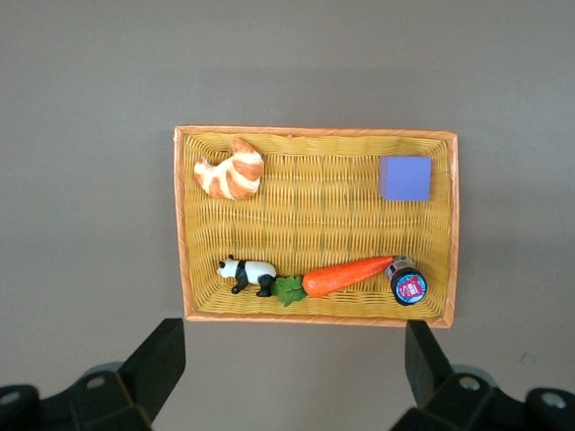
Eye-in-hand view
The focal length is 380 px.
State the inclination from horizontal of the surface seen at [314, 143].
63°
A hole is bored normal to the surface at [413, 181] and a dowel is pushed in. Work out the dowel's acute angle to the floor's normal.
1°
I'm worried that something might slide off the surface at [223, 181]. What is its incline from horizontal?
10°
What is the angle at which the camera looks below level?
80°
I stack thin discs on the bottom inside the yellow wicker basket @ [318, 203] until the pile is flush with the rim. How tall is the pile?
6.3 centimeters
